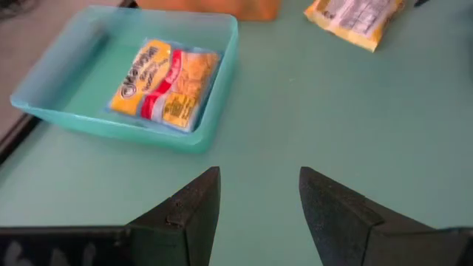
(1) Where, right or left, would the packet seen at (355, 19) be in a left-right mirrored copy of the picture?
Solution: left
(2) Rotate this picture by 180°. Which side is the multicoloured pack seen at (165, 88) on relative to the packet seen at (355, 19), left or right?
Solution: right
